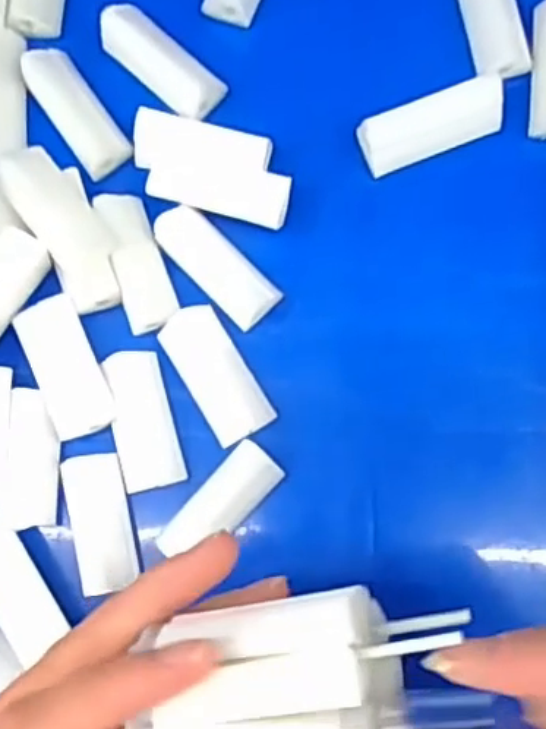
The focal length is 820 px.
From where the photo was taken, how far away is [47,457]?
26.8 cm

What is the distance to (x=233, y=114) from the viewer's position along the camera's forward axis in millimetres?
294

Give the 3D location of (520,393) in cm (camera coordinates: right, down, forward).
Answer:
(8.1, 1.0, 27.7)

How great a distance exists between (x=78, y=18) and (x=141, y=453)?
0.158m

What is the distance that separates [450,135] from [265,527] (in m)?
0.144

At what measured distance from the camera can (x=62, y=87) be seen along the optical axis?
0.288 meters

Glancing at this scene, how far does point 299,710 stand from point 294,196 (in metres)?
0.182

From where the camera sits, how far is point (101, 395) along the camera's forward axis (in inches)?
10.60

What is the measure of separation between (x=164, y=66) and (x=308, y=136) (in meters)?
0.054

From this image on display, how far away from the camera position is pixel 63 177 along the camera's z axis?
0.902ft

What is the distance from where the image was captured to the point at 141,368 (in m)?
0.273

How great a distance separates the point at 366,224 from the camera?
28.9 centimetres

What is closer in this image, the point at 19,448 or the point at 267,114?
the point at 19,448

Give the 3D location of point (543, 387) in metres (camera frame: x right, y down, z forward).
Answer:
(0.088, 0.008, 0.277)

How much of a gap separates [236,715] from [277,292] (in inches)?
6.06

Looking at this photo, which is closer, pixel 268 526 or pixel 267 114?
pixel 268 526

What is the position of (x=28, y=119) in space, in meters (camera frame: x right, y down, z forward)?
(-0.088, -0.087, 0.298)

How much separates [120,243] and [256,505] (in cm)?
9.8

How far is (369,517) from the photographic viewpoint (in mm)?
269

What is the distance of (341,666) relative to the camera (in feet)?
0.521
